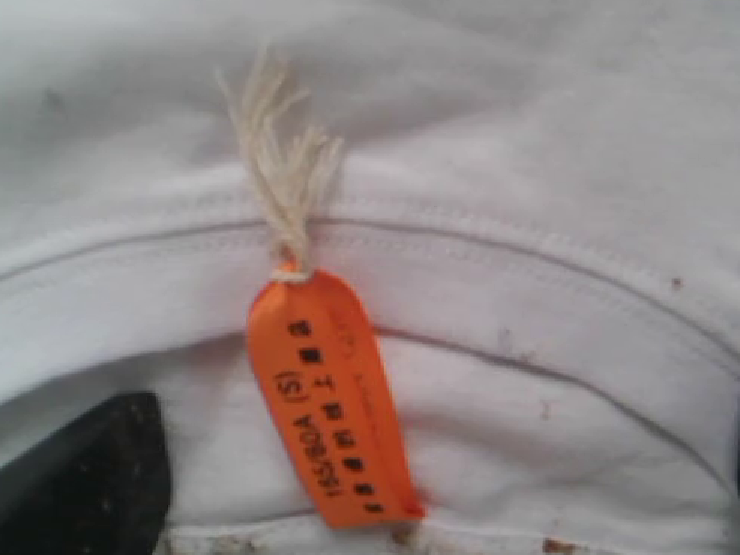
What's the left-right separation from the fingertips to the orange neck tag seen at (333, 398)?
1.8 cm left

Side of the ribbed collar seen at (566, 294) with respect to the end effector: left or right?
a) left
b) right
b

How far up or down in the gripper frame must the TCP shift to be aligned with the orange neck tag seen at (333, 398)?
1.2 cm up

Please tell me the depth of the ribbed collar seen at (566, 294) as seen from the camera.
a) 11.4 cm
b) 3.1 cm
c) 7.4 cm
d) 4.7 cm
a

